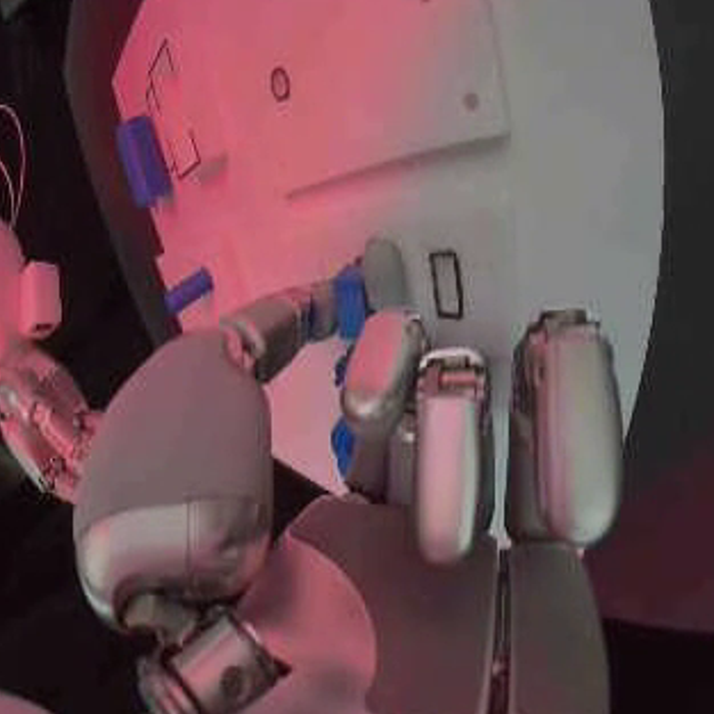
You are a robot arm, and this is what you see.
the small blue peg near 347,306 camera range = 13 cm
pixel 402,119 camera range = 10 cm
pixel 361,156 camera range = 11 cm
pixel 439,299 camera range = 13 cm
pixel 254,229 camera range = 18 cm
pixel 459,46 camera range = 7 cm
